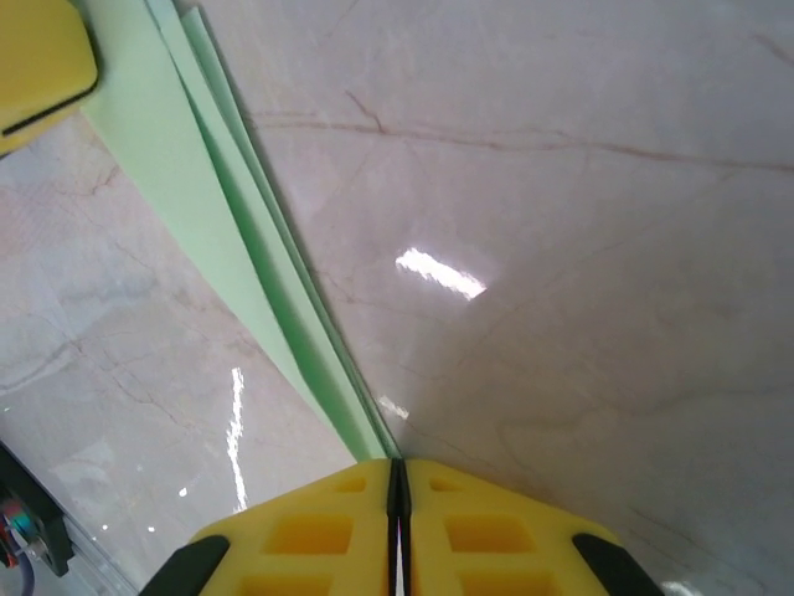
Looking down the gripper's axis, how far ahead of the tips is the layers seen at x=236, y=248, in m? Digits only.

0.024

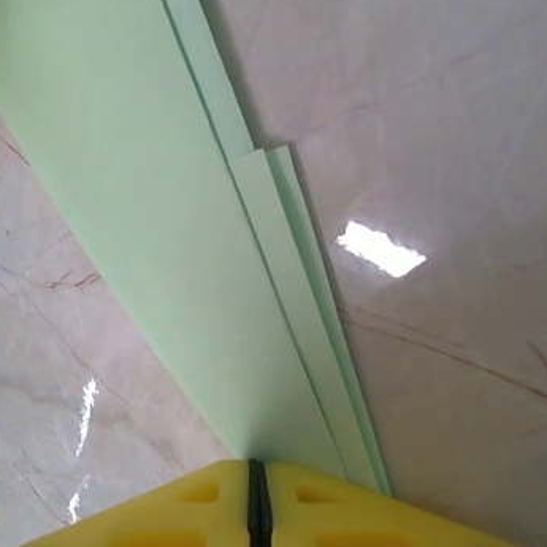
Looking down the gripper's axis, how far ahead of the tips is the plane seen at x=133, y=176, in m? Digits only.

0.018

